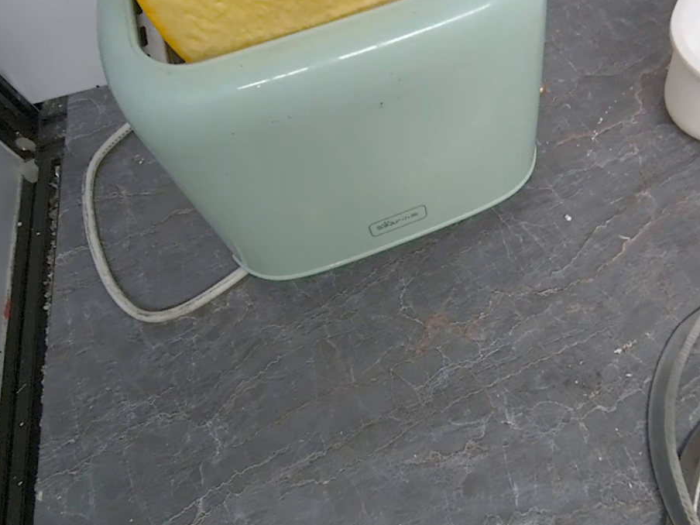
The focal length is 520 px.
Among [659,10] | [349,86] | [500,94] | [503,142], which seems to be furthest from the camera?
[659,10]

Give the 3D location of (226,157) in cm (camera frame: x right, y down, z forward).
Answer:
(-5.6, -4.7, 27.8)

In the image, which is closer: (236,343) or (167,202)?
(236,343)

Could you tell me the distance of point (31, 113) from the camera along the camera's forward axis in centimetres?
56.5

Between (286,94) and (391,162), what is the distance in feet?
0.230

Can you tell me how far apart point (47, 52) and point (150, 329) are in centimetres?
28.0

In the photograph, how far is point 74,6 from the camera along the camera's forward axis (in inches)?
20.14

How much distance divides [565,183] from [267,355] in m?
0.243

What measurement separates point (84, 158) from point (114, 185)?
0.042 metres

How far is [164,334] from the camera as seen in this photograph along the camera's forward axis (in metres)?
0.396

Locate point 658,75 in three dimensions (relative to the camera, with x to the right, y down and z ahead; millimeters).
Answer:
(256, -147, 394)

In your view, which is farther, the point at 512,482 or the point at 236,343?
the point at 236,343

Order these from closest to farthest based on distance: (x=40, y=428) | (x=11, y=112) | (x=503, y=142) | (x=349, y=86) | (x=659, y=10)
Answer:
(x=349, y=86)
(x=503, y=142)
(x=40, y=428)
(x=659, y=10)
(x=11, y=112)

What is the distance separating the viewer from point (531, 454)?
0.293m

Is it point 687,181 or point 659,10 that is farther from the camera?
point 659,10

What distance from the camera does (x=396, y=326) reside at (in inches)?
13.94

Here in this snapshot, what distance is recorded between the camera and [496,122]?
0.297 meters

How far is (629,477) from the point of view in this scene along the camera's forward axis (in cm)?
27.1

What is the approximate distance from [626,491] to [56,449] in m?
0.356

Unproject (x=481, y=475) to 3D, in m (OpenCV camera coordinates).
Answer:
(0.079, 0.120, 0.296)

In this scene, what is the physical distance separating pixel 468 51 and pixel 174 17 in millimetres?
129

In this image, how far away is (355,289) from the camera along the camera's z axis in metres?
0.374

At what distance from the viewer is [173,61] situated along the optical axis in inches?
10.89
